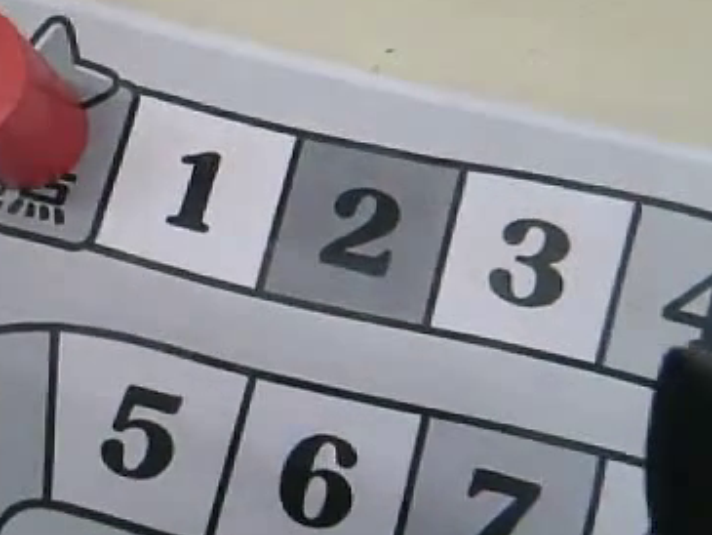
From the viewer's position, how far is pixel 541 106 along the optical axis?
10.56 inches

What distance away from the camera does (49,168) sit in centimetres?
25.0

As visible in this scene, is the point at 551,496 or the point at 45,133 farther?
the point at 551,496

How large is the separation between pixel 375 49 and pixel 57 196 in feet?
0.32

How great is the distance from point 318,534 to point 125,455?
2.13 inches

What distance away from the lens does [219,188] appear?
262 millimetres

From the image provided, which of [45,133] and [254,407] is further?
[254,407]

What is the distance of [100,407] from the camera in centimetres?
25.4

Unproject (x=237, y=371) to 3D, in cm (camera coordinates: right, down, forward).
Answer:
(-3.2, 2.8, 25.7)

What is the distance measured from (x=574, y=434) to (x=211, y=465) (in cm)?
9.5

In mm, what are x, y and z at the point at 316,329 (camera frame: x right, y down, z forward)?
(-11, 16, 259)

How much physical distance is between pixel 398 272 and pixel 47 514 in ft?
0.37

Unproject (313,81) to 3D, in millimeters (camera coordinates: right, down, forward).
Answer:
(-12, -52, 266)

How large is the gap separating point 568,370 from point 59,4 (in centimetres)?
17.3

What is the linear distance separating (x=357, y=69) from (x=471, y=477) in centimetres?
11.4

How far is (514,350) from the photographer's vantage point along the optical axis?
26.2cm

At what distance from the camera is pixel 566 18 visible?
0.27m

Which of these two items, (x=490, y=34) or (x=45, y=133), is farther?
(x=490, y=34)

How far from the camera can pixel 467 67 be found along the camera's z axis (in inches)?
10.56

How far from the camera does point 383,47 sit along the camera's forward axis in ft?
0.88

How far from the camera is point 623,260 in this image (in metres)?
0.27
